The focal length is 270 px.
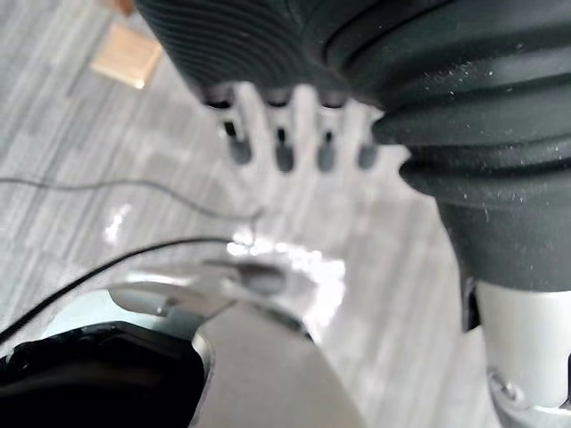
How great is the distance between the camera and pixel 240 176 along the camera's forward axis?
1.963 ft

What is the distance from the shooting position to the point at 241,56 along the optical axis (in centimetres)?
7.5

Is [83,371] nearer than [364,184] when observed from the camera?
Yes

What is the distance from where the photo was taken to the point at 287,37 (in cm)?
6.5

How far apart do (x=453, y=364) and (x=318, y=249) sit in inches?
16.16

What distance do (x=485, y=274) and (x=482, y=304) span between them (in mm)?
17

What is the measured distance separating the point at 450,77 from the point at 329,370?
21.4 cm

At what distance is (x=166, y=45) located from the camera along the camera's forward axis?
3.14 inches

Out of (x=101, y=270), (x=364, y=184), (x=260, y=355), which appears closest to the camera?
(x=260, y=355)

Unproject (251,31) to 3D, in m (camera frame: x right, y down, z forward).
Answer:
(-0.011, -0.046, 0.066)

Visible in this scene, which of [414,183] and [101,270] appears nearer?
[414,183]

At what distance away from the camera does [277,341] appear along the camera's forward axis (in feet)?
0.603

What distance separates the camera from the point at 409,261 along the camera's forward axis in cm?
63.5

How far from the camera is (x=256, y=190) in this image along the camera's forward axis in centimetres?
61.0

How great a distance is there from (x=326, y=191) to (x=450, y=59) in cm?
58.6

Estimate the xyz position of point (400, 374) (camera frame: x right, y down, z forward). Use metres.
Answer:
(0.239, 0.344, 0.616)

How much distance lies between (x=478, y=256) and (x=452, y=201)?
1.7 centimetres

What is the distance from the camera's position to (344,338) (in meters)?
0.612

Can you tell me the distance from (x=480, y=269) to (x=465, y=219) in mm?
16

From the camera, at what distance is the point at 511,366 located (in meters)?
0.086

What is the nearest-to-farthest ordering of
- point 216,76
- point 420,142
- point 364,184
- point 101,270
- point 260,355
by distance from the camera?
point 420,142 → point 216,76 → point 260,355 → point 101,270 → point 364,184

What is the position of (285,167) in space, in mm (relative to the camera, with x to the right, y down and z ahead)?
(-9, -54, 264)

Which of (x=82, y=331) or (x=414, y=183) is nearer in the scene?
(x=414, y=183)
